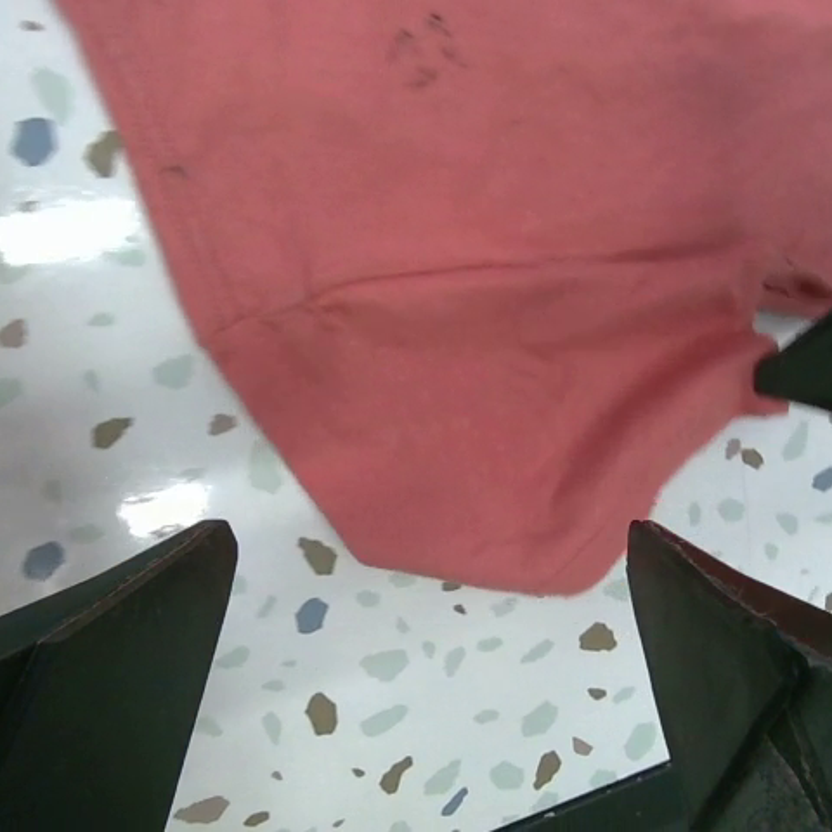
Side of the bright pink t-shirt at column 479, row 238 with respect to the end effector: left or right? I'm going with right.
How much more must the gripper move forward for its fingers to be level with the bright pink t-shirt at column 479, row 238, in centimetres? About 14.9 centimetres, forward only.
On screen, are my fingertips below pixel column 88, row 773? No.
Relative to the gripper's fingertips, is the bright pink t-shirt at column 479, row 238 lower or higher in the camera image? In the camera image, the bright pink t-shirt at column 479, row 238 appears higher than the gripper's fingertips.
